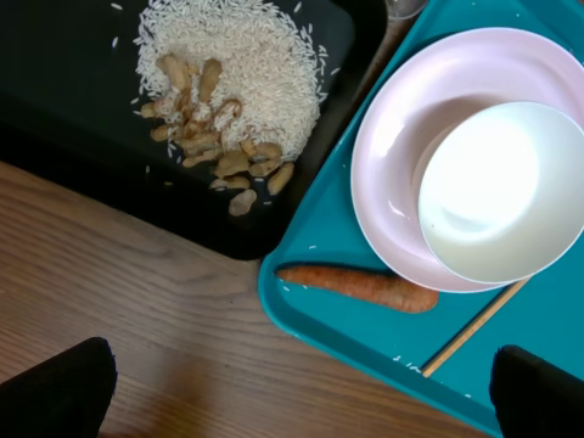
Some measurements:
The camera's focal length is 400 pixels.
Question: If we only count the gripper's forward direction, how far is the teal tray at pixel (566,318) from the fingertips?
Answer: 0.201 m.

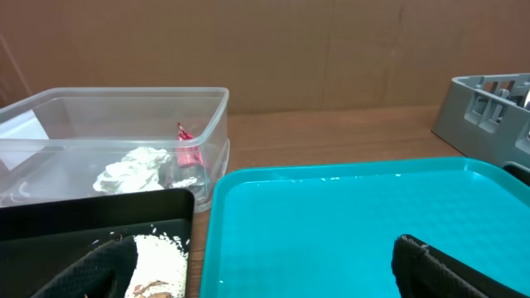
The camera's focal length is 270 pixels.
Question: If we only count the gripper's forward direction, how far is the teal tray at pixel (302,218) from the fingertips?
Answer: 0.190 m.

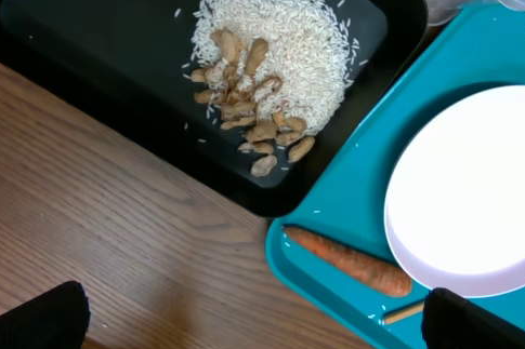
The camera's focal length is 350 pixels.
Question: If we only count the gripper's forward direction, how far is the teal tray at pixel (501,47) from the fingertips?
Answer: 0.219 m.

